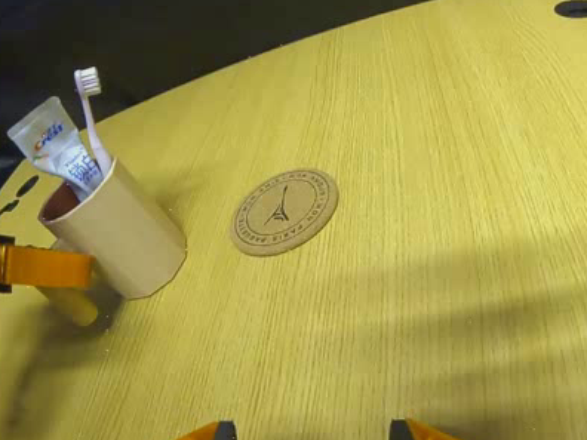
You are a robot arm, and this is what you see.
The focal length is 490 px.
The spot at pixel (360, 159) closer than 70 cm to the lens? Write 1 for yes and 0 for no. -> 1
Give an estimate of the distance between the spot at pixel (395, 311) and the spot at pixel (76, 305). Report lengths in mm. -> roughly 237 mm
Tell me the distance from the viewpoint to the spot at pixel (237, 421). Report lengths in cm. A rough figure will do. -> roughly 24 cm
